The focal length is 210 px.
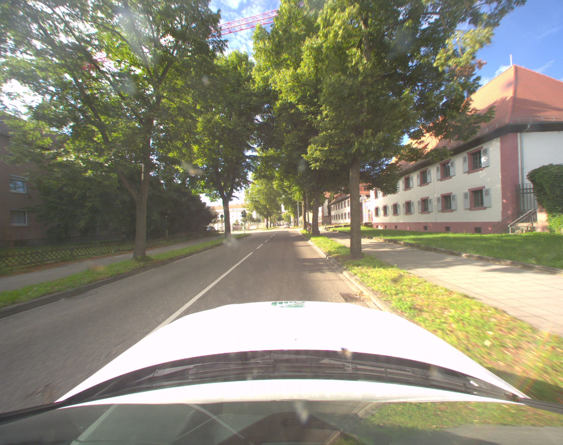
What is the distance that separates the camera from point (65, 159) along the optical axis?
6534 mm

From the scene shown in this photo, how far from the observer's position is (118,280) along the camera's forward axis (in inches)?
258

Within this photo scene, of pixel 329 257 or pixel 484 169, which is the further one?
pixel 484 169

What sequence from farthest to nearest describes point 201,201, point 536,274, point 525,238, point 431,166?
point 201,201 → point 431,166 → point 525,238 → point 536,274

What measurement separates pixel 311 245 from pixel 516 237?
10.5m

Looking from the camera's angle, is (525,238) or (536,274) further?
(525,238)

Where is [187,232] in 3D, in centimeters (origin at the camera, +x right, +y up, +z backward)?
(-1097, -121, -2353)

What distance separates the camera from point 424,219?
75.2 ft

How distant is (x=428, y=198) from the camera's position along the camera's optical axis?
22429mm

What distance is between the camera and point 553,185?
11.6 meters

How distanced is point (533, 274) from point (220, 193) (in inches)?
781

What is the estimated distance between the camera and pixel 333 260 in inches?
303

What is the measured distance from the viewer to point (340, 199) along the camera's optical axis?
57.0m

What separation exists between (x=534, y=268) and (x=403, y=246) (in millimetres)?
5416

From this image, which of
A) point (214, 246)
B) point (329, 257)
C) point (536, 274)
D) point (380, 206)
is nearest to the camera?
point (536, 274)

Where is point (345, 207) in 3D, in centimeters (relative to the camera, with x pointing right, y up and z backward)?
(1547, 342, -5466)

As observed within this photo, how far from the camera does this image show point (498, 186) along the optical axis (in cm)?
1478

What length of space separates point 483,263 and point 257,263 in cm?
694

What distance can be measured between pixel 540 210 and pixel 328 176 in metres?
12.7

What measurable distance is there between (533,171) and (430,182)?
9.56 meters

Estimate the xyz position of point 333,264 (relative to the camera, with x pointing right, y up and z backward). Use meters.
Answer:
(1.69, -1.51, -7.47)

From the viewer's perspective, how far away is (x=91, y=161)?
6383 mm

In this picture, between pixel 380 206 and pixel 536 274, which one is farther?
pixel 380 206
